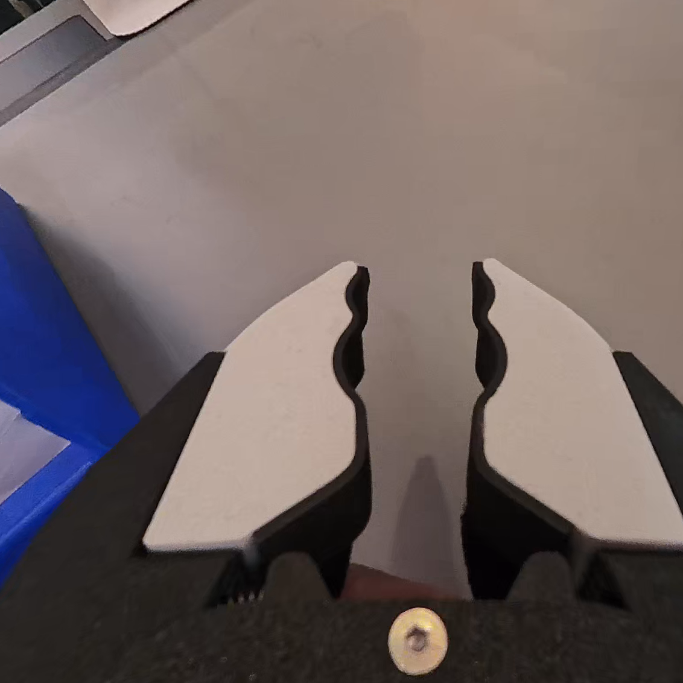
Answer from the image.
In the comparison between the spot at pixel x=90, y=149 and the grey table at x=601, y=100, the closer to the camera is the grey table at x=601, y=100.
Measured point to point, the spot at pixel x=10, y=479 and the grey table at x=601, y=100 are 33 centimeters apart.
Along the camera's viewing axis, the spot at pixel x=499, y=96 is 26 centimeters out.
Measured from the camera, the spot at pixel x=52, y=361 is 22 centimeters away.
